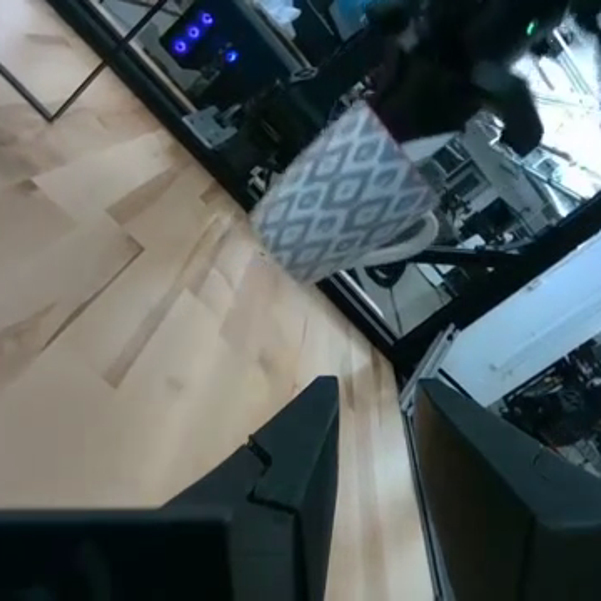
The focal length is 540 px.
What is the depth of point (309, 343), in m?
0.538
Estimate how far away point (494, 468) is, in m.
0.069
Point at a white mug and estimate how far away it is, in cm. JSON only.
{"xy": [339, 189], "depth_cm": 32.3}
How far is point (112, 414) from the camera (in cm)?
28.1
